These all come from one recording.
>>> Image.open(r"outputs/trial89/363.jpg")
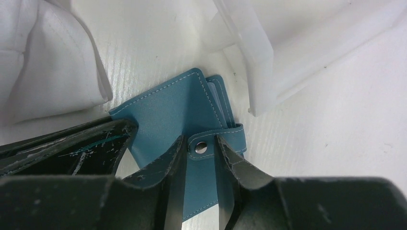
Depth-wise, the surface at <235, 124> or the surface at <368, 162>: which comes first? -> The surface at <235, 124>
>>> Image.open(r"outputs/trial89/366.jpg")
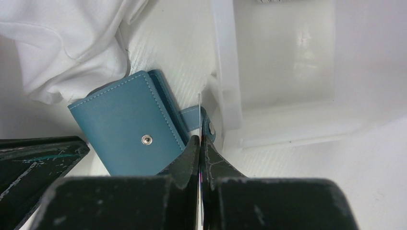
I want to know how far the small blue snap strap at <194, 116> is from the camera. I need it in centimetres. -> Approximately 18.5 centimeters
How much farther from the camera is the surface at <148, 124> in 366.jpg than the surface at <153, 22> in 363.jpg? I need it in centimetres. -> 2.9 centimeters
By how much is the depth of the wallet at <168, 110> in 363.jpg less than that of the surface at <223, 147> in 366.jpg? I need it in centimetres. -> 4.3 centimeters
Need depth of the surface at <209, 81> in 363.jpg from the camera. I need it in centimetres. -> Approximately 15.2 centimeters
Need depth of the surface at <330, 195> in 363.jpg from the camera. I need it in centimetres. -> Approximately 3.2 centimeters
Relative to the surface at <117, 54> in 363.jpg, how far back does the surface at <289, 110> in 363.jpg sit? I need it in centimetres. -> Approximately 2.6 centimeters
